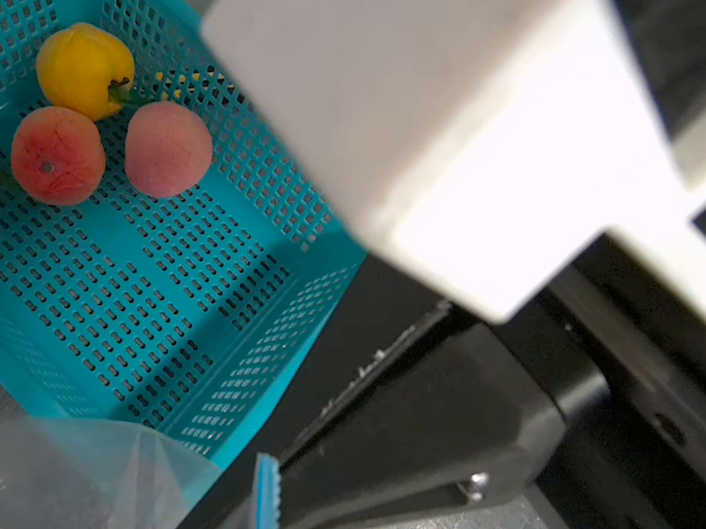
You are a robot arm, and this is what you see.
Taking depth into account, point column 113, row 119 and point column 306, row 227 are one hundred ninety-one millimetres apart.
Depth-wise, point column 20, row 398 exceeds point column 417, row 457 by one hundred sixty millimetres.
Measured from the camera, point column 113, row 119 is four hundred fifty-seven millimetres away.
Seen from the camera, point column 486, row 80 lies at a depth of thirty-eight millimetres.
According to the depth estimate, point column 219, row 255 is four hundred fifty-six millimetres from the camera.
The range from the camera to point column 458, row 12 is forty millimetres.
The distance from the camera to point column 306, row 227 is four hundred fifty-nine millimetres.
